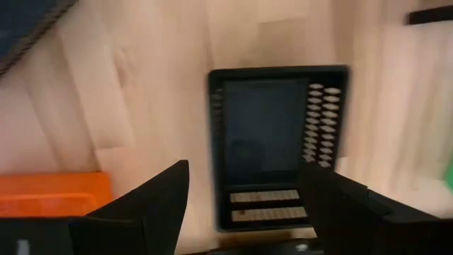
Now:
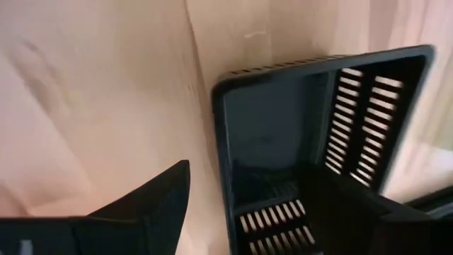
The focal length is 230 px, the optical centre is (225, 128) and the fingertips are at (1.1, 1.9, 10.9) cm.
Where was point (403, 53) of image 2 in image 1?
[327, 68]
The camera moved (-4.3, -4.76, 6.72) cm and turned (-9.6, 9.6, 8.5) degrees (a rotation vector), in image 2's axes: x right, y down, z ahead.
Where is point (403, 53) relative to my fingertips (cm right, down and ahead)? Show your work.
Same point in image 1: (327, 68)
Lens distortion: small
With the camera's turn undone = (327, 68) rotated by (9.6, -9.6, -8.5) degrees = (276, 17)
Parallax in x = 276 - 403 = -127 px
Pixels from centre = 276 - 225 = 51 px
Depth = (focal length × move right - pixels from centre × move ahead) / parallax = (230 × (-4.3) - 51 × 6.72) / (-127) = (-989 - 342.72) / (-127) = -1331.72 / (-127) = 10.5 cm
Right of the camera = (x - centre x) × depth / focal length = (403 - 225) × 10.5 / 230 = 8.1 cm
Down from the camera = (y - centre y) × depth / focal length = (53 - 128) × 10.5 / 230 = -3.4 cm
From the fingertips = (right, down, depth) - fingertips = (8.1, -3.4, 10.5) - (1.1, 1.9, 10.9) = (7.0, -5.3, -0.4) cm
Between the fingers? no
